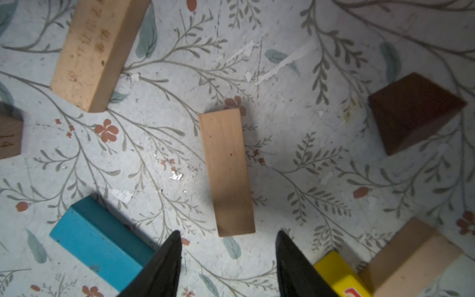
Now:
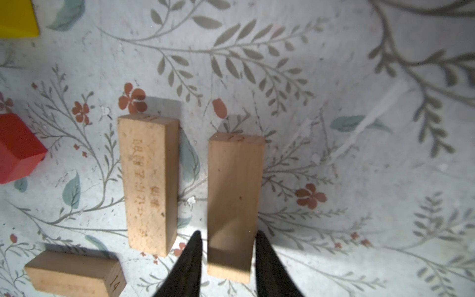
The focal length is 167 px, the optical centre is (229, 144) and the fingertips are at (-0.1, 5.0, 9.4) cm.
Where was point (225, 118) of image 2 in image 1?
[192, 12]
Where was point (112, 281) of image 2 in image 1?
[4, 135]
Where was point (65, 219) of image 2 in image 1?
out of view
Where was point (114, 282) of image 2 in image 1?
[5, 139]
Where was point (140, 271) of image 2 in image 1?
[46, 141]
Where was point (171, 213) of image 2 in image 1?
[111, 73]
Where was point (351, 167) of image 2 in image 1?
[269, 92]
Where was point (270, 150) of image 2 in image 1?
[218, 55]
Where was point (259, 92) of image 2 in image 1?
[225, 3]
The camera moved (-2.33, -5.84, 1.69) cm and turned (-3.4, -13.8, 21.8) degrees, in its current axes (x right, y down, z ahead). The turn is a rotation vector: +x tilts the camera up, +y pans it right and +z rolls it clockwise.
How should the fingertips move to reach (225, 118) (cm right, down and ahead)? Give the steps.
In image 1: (192, 12)
Lens distortion: small
With the camera's turn undone = (192, 12) rotated by (3.4, 13.8, -21.8) degrees = (184, 20)
Parallax in y = 20 - 118 = -98 px
Pixels from centre = 20 - 144 = -124 px
Depth = (focal length * move down - pixels from centre * move ahead) / parallax = (167 * (-5.84) - (-124) * 1.69) / (-98) = (-975.28 - (-209.56)) / (-98) = -765.72 / (-98) = 7.8 cm
Right of the camera = (x - centre x) * depth / focal length = (225 - 229) * 7.8 / 167 = -0.2 cm
Down from the camera = (y - centre y) * depth / focal length = (118 - 144) * 7.8 / 167 = -1.2 cm
Offset = (right, down, depth) - fingertips = (-0.2, -1.2, 7.8) - (-0.1, 5.0, 9.4) = (-0.1, -6.2, -1.6) cm
Would the fingertips close on that exact spot? no
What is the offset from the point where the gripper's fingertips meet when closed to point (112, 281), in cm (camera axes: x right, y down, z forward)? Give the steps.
In image 1: (4, 135)
Lens distortion: small, but non-square pixels can throw off triangulation
Depth ≈ 12.3 cm
Right of the camera ≈ -8.6 cm
Down from the camera ≈ 9.5 cm
Offset = (right, down, depth) - fingertips = (-8.6, 9.5, 12.3) - (-0.1, 5.0, 9.4) = (-8.5, 4.5, 2.9) cm
Would the fingertips close on that exact spot? no
